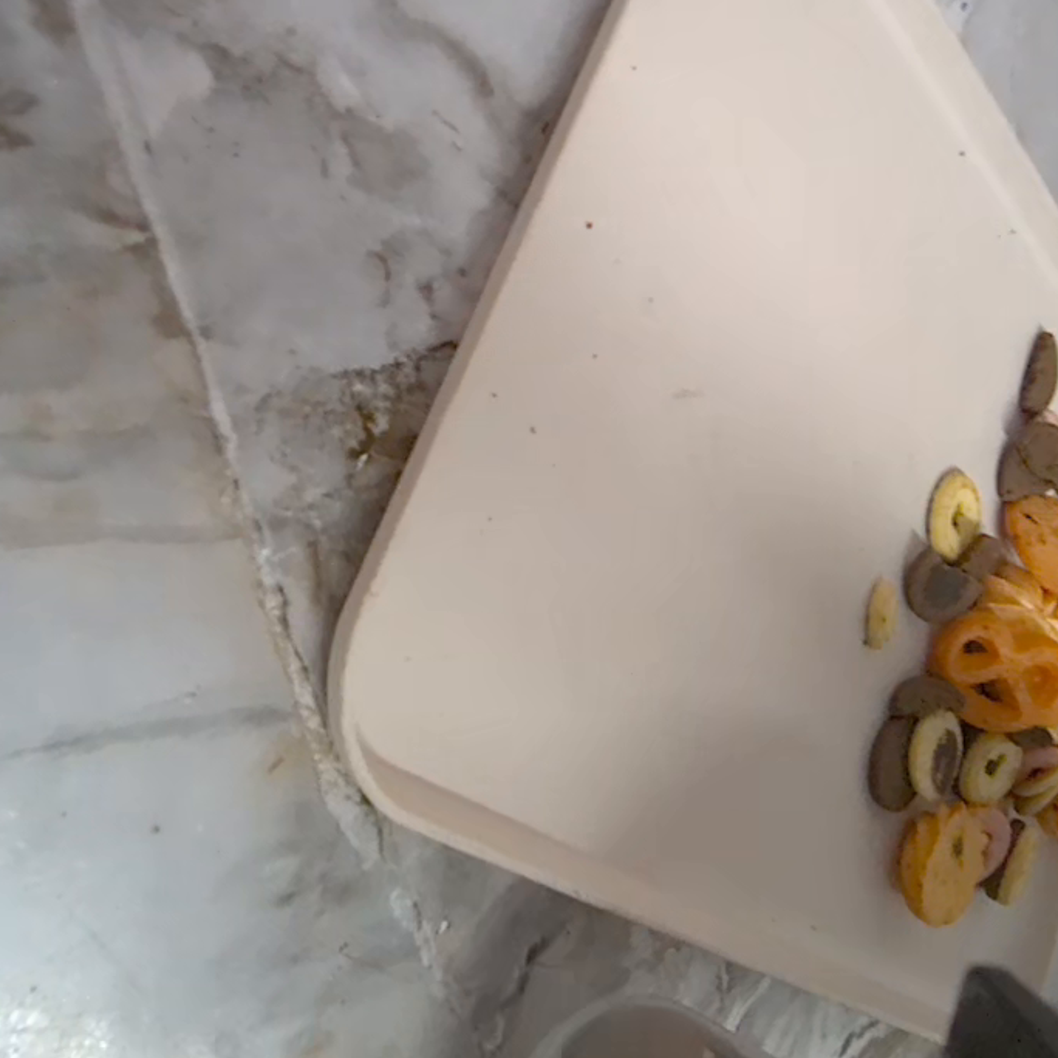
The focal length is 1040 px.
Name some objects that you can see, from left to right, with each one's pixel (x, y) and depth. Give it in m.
1. brown round cookie: [935, 590], 0.356 m
2. round orange cracker: [941, 862], 0.355 m

